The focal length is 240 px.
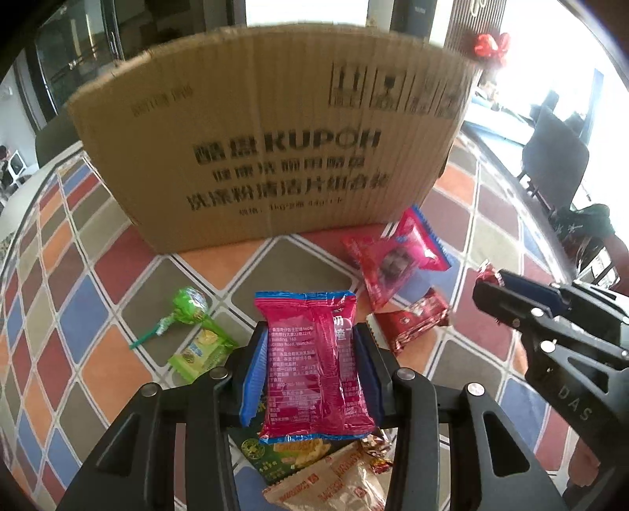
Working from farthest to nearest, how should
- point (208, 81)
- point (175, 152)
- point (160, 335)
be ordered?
point (160, 335) > point (175, 152) > point (208, 81)

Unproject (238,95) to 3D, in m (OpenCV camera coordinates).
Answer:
(-0.032, -0.076, 0.084)

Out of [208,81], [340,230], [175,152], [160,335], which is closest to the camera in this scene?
[208,81]

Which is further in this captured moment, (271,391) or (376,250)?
(376,250)

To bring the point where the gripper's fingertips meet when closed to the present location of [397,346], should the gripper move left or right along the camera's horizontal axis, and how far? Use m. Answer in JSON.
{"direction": "right", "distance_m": 0.053}

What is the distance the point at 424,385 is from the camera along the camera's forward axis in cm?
6.7

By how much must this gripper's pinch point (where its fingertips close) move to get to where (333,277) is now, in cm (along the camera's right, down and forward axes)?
(1.7, -2.7, 4.4)

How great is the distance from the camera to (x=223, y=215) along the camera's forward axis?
0.151 m

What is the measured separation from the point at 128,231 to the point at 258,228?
147 mm

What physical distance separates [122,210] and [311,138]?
232mm

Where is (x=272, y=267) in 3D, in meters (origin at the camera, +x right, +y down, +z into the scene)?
(-0.028, 0.000, 0.176)

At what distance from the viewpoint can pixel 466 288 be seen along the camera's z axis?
0.172m

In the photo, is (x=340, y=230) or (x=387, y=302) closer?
(x=387, y=302)

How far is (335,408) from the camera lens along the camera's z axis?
9.1 centimetres

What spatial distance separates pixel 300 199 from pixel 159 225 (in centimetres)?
10.0

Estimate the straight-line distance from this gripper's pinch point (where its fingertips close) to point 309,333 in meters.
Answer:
0.023

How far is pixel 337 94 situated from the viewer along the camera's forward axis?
0.092 metres

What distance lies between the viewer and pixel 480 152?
0.288m

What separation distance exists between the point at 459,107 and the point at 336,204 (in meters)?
0.107

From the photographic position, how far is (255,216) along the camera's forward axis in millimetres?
159

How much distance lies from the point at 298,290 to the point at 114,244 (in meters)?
0.193

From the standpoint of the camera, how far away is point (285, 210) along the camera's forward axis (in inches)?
6.30

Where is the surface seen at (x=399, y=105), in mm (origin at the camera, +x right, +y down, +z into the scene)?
(46, -84, 99)

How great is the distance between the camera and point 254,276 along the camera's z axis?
0.172 m

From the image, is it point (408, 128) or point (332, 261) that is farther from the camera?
point (332, 261)

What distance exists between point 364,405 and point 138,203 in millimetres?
169

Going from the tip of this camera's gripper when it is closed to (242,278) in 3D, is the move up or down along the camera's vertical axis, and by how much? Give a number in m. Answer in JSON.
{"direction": "up", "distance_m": 0.027}
